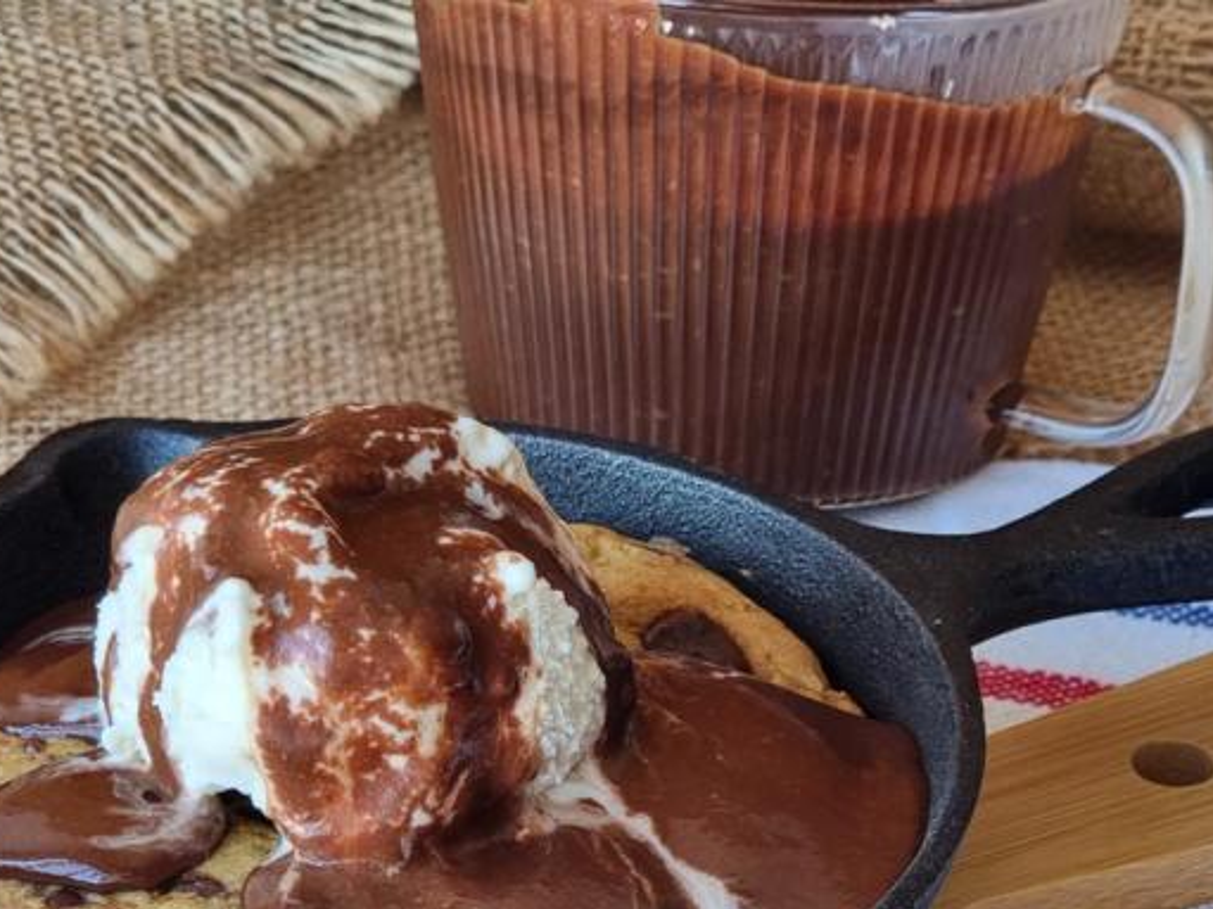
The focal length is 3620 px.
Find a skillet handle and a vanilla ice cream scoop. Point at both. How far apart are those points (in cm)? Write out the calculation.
Skillet handle: pixel (1161, 542), depth ≈ 47.7 cm
Vanilla ice cream scoop: pixel (357, 630), depth ≈ 44.2 cm
Difference across the image ≈ 10.5 cm
Depth difference = 47.7 − 44.2 = 3.5 cm
Distance = √(difference across the image² + depth difference²) = √(10.5² + 3.5²) = 11.1 cm
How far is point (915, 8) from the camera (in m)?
0.542
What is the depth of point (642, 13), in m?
0.546
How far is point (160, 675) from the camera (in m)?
0.451
